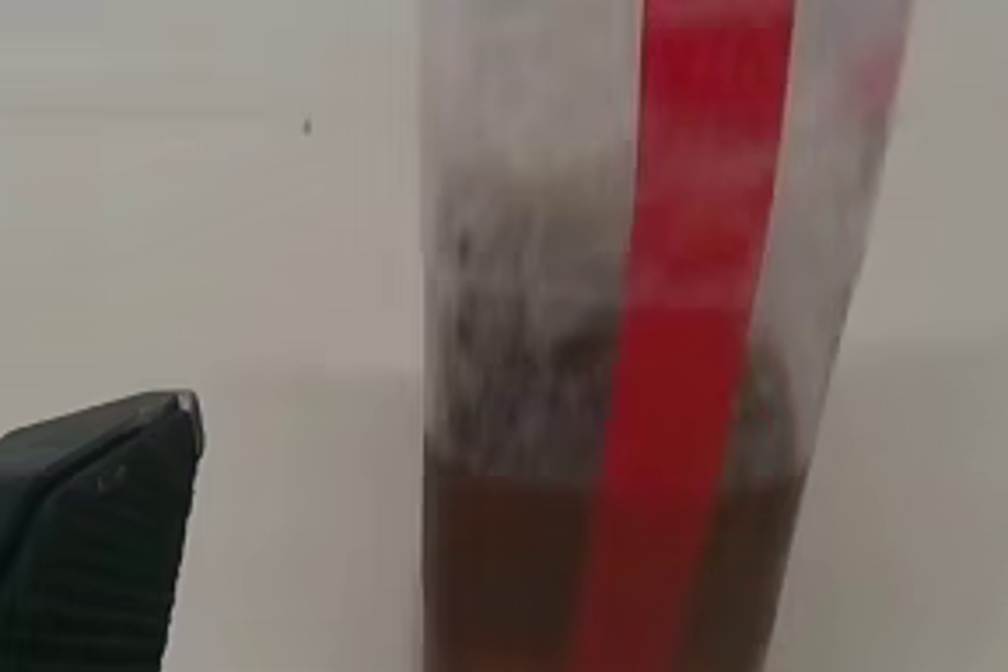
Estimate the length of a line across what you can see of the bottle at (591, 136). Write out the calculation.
Physical span ≈ 4.5 cm
Edge pixels: (425, 136), (887, 136)
Span in the image = 887 - 425 = 462 px
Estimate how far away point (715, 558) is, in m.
0.159
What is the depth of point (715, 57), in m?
0.126
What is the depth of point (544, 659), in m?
0.166
